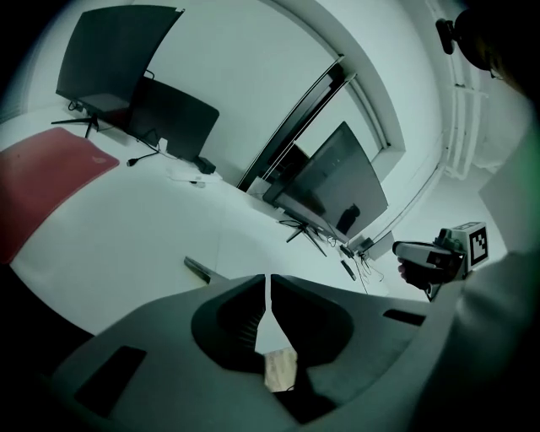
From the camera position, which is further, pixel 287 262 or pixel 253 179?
pixel 253 179

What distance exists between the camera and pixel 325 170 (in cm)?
40.7

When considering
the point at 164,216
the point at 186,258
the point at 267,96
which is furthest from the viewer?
the point at 267,96

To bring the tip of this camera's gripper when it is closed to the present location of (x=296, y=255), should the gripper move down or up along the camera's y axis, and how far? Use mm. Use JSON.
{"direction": "down", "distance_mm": 115}

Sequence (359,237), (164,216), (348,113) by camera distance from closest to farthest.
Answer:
(164,216)
(348,113)
(359,237)

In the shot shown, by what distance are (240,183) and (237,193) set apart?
0.227 m

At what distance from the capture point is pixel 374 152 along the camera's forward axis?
876 mm

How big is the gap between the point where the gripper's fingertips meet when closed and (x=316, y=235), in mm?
805

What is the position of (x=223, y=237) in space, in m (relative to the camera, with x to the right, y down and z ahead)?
(-0.125, 0.064, 0.333)

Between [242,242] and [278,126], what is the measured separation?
2.059 ft

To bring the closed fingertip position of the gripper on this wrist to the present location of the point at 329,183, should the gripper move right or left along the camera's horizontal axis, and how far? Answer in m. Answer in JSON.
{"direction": "right", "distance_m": 0.216}

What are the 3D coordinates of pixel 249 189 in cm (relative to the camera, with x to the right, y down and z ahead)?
(-13.9, -17.3, 88.2)

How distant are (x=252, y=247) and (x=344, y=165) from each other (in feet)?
1.379

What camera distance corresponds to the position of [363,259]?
130.0 cm

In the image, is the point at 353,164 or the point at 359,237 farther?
the point at 359,237

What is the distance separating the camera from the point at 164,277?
0.173 metres

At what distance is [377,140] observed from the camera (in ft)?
2.649

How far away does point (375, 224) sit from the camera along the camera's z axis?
4.128 feet

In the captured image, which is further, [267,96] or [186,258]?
[267,96]

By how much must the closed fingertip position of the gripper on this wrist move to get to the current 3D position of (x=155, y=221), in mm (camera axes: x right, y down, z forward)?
(-260, -37, 119)

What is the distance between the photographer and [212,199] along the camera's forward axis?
1.378ft

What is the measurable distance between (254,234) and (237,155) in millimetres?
484

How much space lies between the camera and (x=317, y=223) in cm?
57.8

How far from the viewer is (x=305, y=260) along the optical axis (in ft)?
1.702

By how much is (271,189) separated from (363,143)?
2.895ft

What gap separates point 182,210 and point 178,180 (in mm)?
146

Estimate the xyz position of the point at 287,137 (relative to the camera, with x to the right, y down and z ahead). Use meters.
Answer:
(0.114, -0.485, 0.730)
